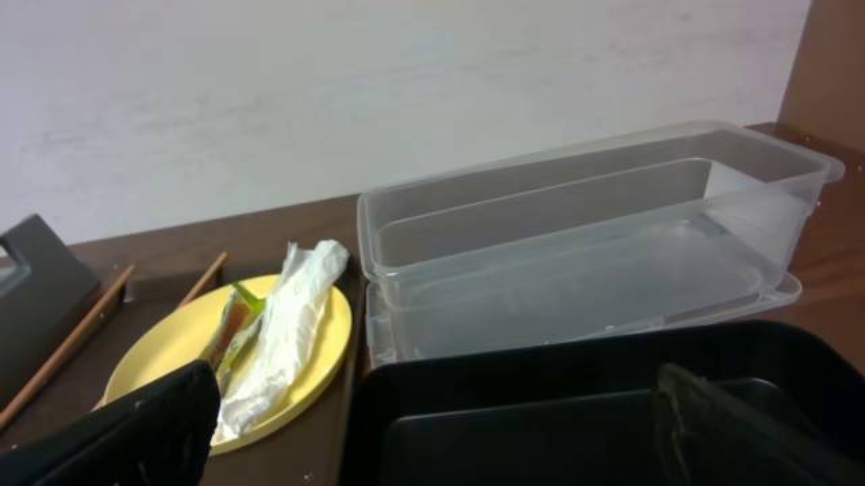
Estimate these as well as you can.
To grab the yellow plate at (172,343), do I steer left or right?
left
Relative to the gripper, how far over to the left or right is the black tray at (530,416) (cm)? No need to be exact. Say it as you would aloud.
six centimetres right
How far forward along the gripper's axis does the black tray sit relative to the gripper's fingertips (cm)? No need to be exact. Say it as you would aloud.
thirteen centimetres
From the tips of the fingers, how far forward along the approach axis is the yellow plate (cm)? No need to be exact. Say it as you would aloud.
twenty-three centimetres
